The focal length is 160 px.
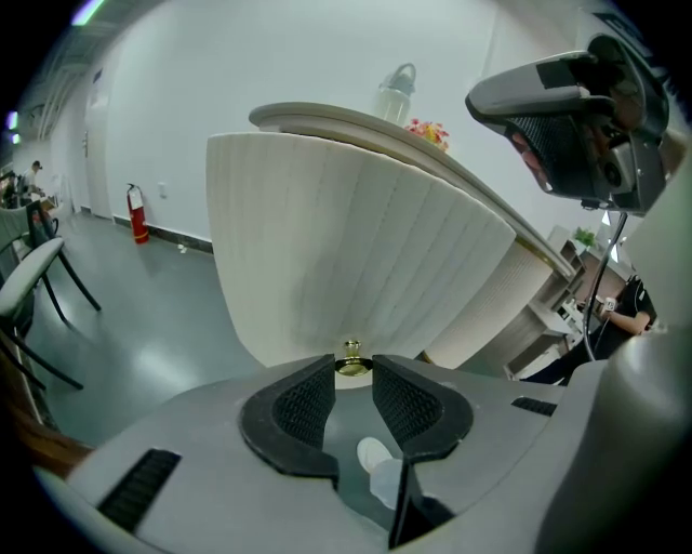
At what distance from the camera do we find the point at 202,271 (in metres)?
0.815

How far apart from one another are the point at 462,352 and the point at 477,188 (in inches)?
30.10

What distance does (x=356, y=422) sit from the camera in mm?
500

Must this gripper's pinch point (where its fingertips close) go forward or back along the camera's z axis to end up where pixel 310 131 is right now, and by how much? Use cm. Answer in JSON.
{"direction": "forward", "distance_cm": 5.8}

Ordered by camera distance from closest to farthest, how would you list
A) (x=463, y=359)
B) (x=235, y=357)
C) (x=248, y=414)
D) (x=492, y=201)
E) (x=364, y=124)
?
(x=248, y=414) < (x=364, y=124) < (x=492, y=201) < (x=235, y=357) < (x=463, y=359)

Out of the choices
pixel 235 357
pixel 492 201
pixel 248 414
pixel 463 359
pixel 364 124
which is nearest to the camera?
pixel 248 414

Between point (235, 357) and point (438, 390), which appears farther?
point (235, 357)

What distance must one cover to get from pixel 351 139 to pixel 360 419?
0.799 metres

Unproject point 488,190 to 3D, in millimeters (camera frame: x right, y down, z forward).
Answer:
(237, -150, 214)

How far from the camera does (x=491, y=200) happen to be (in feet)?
0.767

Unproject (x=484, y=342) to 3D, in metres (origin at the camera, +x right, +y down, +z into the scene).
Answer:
(0.632, 0.309, 0.617)

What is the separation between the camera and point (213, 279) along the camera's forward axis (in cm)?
80.2

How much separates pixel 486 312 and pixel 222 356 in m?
1.125

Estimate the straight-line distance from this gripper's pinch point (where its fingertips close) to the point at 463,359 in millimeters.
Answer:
908

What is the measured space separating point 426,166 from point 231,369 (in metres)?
0.873

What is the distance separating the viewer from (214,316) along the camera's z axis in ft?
2.154

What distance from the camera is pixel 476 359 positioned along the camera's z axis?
3.041ft

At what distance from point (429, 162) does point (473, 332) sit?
0.741 m

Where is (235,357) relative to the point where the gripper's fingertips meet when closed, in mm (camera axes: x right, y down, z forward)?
(-501, 288, 459)

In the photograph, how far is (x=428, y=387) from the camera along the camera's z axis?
62mm

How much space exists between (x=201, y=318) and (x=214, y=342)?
0.157 m

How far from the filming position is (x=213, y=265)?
0.873 metres

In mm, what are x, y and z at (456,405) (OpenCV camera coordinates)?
(40, 49, 47)

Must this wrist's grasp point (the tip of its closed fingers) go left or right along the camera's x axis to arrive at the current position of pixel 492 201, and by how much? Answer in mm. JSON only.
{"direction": "right", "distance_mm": 259}

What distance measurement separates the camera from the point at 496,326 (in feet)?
1.844

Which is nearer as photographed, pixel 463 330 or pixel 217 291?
pixel 463 330

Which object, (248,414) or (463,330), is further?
(463,330)
